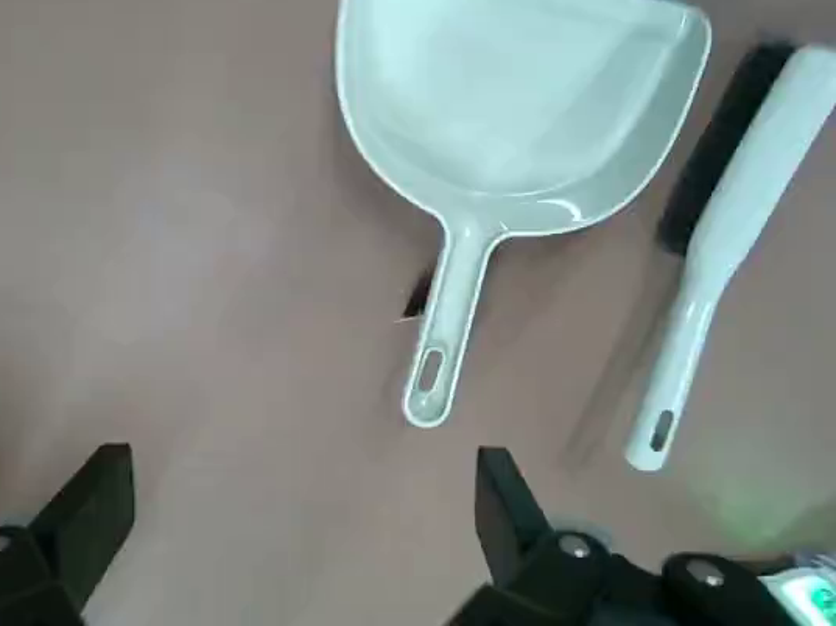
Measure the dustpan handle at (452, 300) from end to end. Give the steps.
Actual size: about 13.0 cm
Endpoints: (419, 425), (473, 227)
Size in the image = sqrt((473 - 419)^2 + (425 - 227)^2) = 205 px
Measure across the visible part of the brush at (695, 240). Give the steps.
Actual size: about 6.0 cm
Endpoints: (661, 224), (741, 262)
Size in the image = sqrt((741 - 661)^2 + (262 - 224)^2) = 89 px
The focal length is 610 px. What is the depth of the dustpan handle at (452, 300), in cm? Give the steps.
Distance = focal length * actual size / size in the image = 610 * 13.0 / 205 = 38.7 cm
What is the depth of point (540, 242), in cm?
43.6
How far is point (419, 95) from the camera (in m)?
0.403
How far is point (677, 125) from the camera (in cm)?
37.8
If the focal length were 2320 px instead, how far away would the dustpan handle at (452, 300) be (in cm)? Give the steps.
Distance = focal length * actual size / size in the image = 2320 * 13.0 / 205 = 147.1 cm
